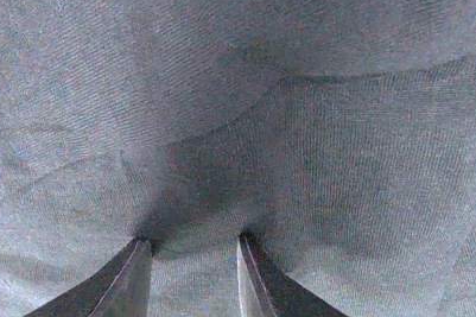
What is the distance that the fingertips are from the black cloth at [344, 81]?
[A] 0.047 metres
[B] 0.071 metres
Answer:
B
